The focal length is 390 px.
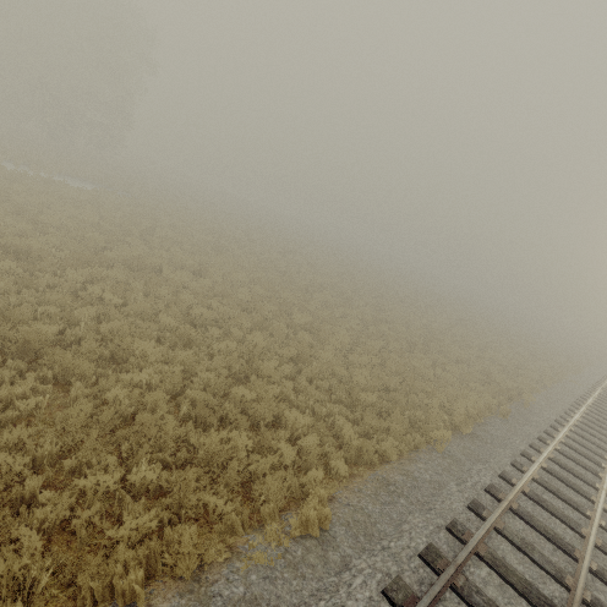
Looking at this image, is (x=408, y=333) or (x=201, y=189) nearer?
(x=408, y=333)

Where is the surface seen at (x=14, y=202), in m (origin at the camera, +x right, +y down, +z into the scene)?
(-11.88, -4.25, 17.12)

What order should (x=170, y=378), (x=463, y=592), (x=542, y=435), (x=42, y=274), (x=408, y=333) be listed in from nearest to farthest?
(x=463, y=592) < (x=170, y=378) < (x=42, y=274) < (x=542, y=435) < (x=408, y=333)

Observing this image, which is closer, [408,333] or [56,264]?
[56,264]

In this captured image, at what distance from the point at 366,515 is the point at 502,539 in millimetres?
2732

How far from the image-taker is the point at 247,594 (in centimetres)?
498

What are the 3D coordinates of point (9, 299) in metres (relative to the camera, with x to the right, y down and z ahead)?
(-6.97, -0.14, 10.05)

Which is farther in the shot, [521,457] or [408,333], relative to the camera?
[408,333]

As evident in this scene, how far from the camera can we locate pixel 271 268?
23636 mm

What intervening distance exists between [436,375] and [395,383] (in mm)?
3866

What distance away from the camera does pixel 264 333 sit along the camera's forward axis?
13.4 m

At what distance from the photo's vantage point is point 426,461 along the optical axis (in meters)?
9.27

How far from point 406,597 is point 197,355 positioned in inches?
287

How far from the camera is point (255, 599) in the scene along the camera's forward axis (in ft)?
16.3

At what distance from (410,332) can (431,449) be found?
11216mm

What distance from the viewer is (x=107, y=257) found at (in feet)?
46.1

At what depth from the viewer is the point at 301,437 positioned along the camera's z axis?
8761 mm

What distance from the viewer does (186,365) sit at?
9.86 metres

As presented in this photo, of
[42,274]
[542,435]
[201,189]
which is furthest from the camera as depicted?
[201,189]

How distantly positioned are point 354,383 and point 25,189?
17.7 meters

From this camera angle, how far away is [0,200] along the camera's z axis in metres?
16.1

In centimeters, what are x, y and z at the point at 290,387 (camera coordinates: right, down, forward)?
(-28, 217, 1050)

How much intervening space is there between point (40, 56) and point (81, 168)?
1111 cm
